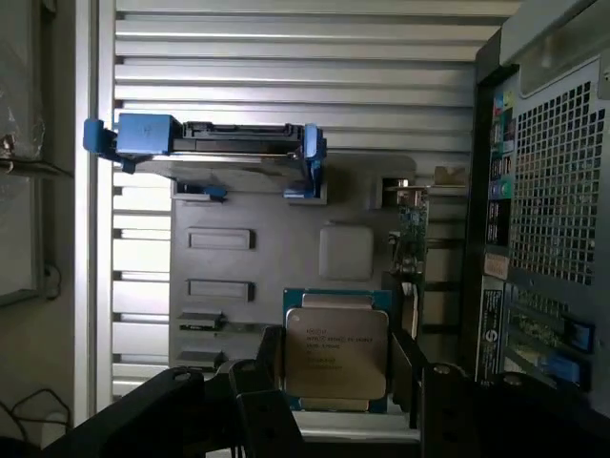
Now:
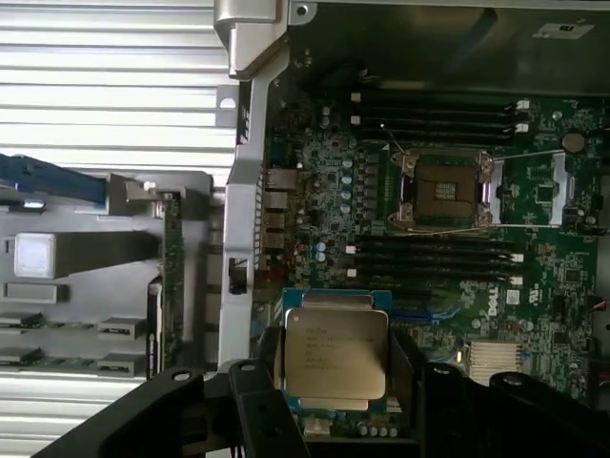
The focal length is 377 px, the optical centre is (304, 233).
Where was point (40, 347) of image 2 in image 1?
[222, 351]
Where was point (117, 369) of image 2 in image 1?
hidden
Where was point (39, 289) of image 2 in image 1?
[227, 287]
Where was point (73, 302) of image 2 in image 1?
[258, 302]
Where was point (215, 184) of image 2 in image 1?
[419, 170]
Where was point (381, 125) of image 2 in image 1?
out of view
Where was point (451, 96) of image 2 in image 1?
out of view
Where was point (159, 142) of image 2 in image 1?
[356, 123]
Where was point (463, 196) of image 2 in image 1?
out of view
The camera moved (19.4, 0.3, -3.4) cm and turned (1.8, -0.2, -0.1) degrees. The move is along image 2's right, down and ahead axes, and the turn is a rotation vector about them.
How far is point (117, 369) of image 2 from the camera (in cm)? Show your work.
Match in image 1: hidden, so can't triangulate
Depth by eye ≈ 35.3 cm
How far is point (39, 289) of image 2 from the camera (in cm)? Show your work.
Match in image 1: (227, 287)
Lens distortion: small
Corrected for the turn = (227, 287) rotated by (-1.8, 0.2, 0.1) degrees = (228, 299)
Disparity in x = 228 - 39 = 189 px
Pixels from centre = 228 - 304 = -76 px
Depth = (focal length * move right - pixels from centre * move ahead) / disparity = (377 * 19.4 - (-76) * (-3.4)) / 189 = (7313.8 - 258.4) / 189 = 7055.4 / 189 = 37.3 cm
